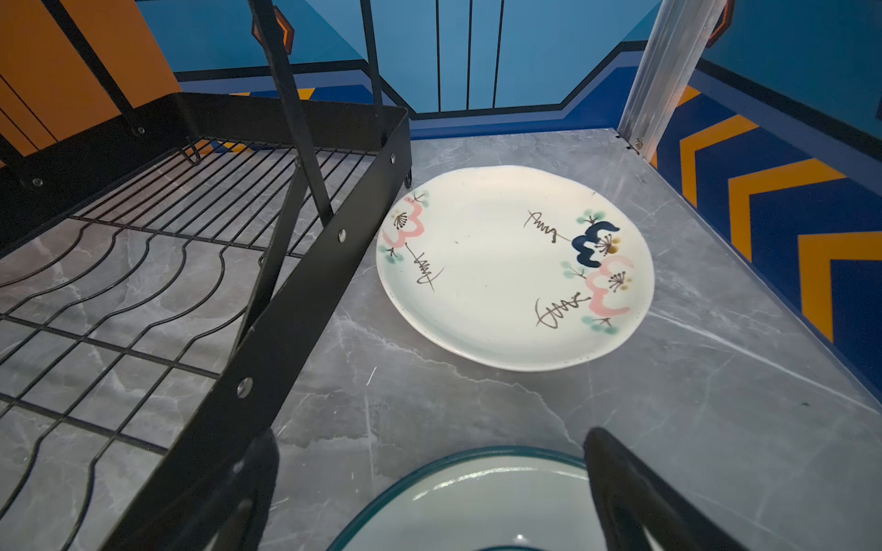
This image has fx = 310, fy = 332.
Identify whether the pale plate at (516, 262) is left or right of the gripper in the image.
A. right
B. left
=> A.
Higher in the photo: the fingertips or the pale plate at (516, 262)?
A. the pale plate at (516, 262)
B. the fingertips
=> A.
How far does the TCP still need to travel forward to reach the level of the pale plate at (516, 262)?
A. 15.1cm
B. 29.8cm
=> A.
